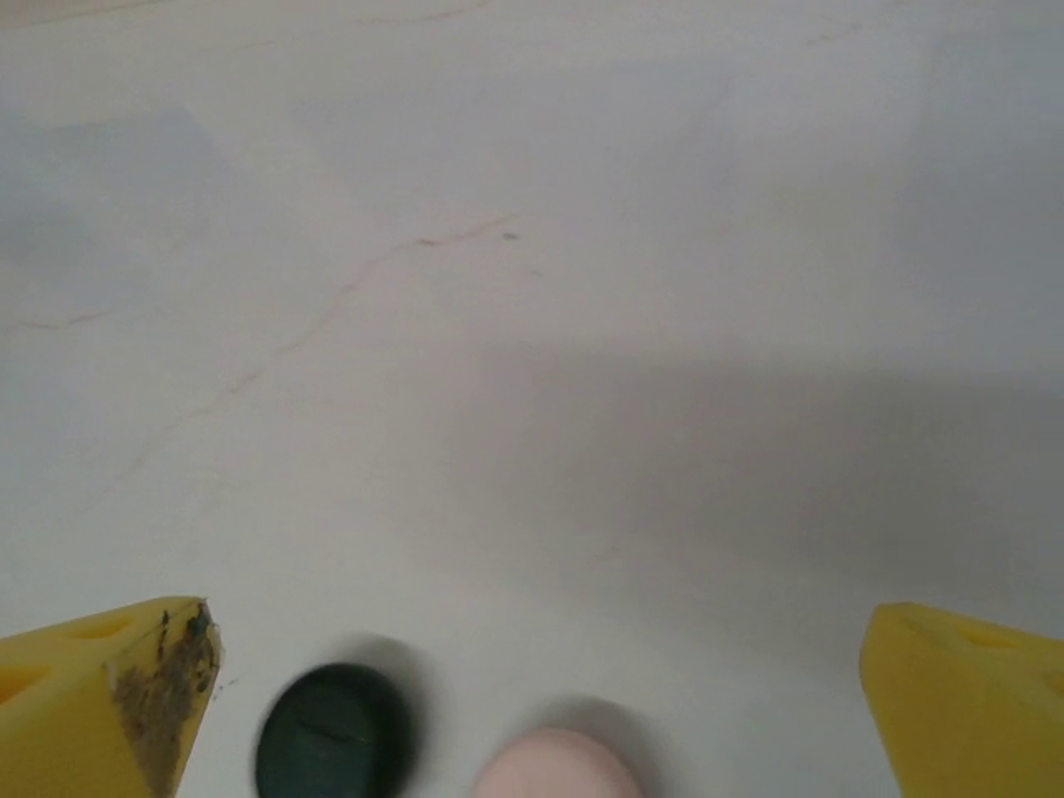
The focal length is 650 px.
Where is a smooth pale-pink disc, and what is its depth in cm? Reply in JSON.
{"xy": [557, 765], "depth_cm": 16.6}
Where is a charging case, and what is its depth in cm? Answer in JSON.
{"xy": [333, 732], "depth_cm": 18.5}
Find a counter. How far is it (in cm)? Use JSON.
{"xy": [499, 333], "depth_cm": 25.8}
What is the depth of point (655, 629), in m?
0.19
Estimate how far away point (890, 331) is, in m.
0.21
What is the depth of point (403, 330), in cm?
27.5
